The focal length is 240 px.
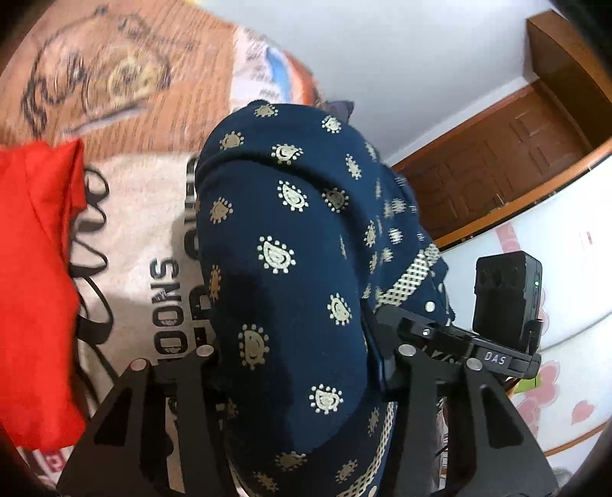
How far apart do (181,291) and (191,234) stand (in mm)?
47

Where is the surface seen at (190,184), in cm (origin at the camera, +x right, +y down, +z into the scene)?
(-10.6, -5.7, 19.0)

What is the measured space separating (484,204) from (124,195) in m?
1.94

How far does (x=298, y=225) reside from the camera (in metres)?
0.09

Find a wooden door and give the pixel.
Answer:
(497, 168)

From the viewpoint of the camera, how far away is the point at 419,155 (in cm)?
176.0

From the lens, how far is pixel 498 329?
0.13 m

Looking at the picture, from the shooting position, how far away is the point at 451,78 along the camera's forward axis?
1.09 meters

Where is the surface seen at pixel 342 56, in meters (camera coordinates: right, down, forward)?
(0.193, -1.026, 0.951)

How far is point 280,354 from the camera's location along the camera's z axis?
6.7 cm

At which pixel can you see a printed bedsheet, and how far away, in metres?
[145, 237], 0.156 metres

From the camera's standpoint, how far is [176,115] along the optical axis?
0.20 metres

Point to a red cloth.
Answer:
(33, 291)

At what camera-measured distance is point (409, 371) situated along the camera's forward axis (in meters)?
0.07

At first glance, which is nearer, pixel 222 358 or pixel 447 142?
pixel 222 358

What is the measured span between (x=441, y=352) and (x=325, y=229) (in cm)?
10.7

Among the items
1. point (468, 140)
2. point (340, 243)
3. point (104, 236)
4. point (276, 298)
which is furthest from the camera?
point (468, 140)

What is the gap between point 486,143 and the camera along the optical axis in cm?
131.5

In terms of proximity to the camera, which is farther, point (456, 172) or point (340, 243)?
point (456, 172)

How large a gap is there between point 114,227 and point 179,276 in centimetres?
8.0
